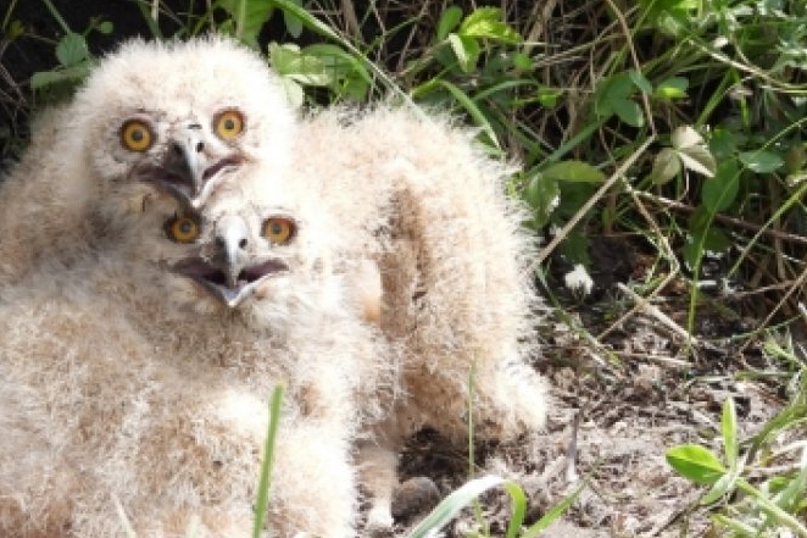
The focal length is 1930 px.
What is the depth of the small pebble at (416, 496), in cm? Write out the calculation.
Edge pixels: (393, 499), (440, 498)
Actual size ≈ 12.4 cm
Apparent size = √((440 - 393)² + (499 - 498)²) = 47 px
Distance from the camera = focal length × actual size / apparent size = 1930 × 12.4 / 47 = 509.2 cm
